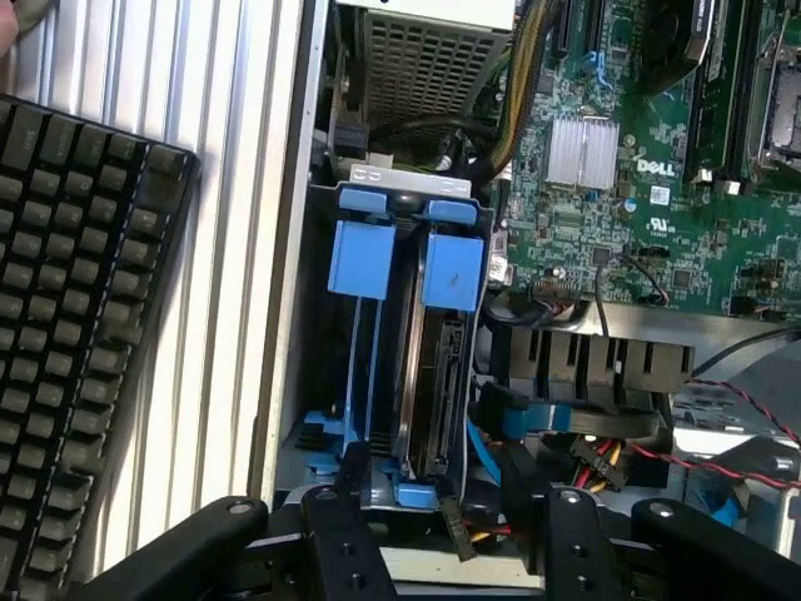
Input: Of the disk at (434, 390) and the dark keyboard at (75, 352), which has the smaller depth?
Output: disk
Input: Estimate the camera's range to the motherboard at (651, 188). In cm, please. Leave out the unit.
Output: 33.0
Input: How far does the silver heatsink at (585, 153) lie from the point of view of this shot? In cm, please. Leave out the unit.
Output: 31.5
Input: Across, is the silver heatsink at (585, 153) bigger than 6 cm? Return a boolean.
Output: false
